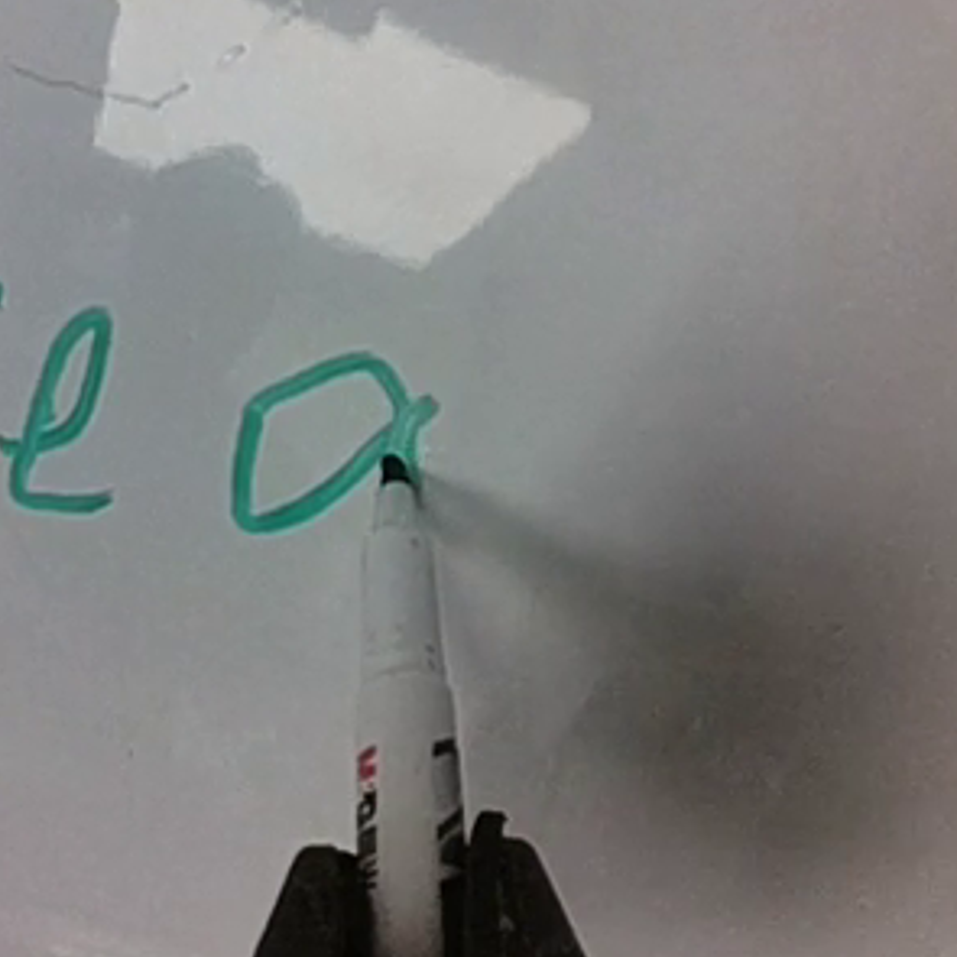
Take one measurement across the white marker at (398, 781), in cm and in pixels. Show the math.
Real size ≈ 1.0 cm
Edge pixels: (355, 781), (462, 781)
Size in the image = 462 - 355 = 107 px
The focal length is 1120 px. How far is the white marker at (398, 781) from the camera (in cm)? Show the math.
Distance from the camera = focal length × real size / size in the image = 1120 × 1.0 / 107 = 10.5 cm
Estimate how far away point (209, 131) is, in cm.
12.8
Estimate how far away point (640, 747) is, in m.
0.137
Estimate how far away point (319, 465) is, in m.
0.137
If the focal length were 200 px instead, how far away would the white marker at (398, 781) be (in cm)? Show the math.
Distance from the camera = focal length × real size / size in the image = 200 × 1.0 / 107 = 1.9 cm
